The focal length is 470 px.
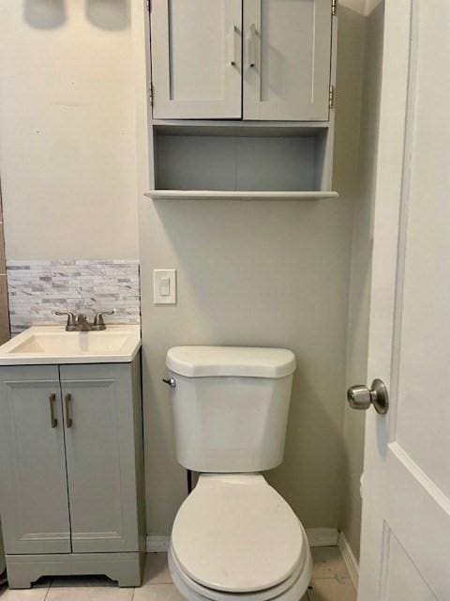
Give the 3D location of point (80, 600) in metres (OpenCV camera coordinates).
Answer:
(-0.51, 1.05, 1.64)

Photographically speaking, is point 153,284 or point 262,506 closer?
point 262,506

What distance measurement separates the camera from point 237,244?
1.73 meters

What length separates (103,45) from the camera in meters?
1.73

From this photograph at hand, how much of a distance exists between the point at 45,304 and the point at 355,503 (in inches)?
55.5

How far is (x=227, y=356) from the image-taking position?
162cm

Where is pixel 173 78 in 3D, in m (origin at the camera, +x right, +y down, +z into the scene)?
(-0.15, -0.67, 1.41)

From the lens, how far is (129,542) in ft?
5.43

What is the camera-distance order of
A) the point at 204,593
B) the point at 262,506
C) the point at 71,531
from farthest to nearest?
1. the point at 71,531
2. the point at 262,506
3. the point at 204,593

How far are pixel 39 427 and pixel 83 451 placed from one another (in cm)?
17

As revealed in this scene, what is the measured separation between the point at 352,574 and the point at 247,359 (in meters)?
0.90

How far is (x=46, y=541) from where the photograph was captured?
64.9 inches

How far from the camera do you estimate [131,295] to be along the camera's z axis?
6.18ft

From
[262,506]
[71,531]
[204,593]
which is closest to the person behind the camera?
[204,593]

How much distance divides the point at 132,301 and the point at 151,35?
0.95m

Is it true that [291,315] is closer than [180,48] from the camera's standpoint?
No

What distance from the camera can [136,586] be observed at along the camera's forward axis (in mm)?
1690

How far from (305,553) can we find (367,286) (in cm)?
84

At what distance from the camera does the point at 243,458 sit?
1606 millimetres

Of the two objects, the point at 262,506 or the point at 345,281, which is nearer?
the point at 262,506

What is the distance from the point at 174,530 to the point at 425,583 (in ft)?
2.59

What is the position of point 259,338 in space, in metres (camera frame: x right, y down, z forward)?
(0.13, 0.14, 1.79)

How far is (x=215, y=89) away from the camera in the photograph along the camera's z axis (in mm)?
1416
